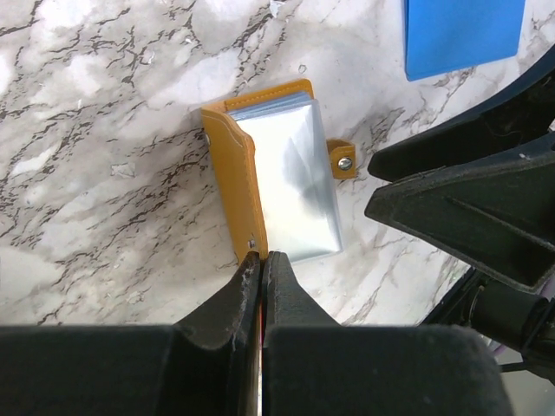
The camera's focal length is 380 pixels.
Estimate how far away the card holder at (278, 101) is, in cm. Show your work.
Real span ~ 10.1 cm
Opposite edges: (267, 89), (309, 258)
Span in pixels = sqrt((309 - 267)**2 + (258 - 89)**2) = 174 px
Depth = focal length * real span / span in pixels = 380 * 10.1 / 174 = 22.1 cm
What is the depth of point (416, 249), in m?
0.341
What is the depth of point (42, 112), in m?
0.160
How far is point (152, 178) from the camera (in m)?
0.192
